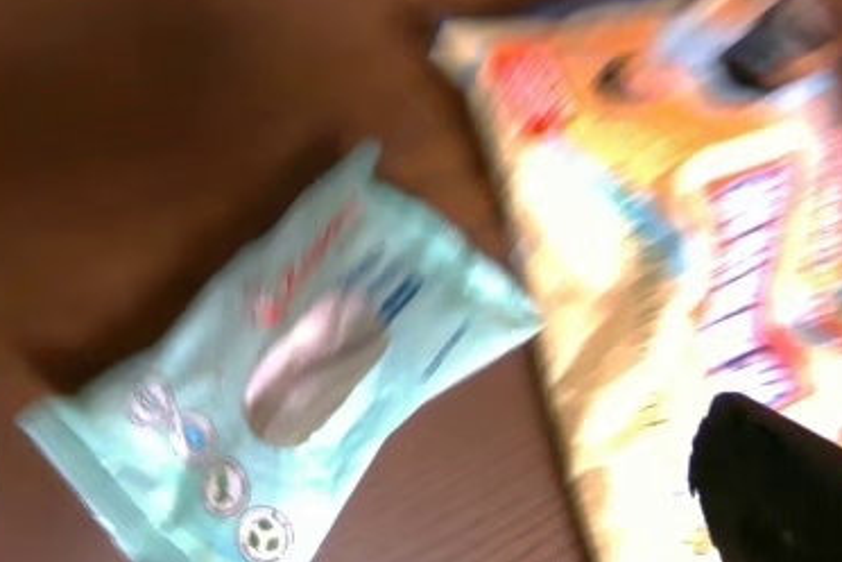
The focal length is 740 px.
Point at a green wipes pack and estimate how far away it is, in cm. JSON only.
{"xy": [211, 445], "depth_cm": 17.3}
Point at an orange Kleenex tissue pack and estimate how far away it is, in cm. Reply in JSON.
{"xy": [671, 132], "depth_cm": 19.5}
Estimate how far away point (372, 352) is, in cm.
18.3
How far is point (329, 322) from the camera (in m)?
0.185
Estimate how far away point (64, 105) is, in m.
0.215
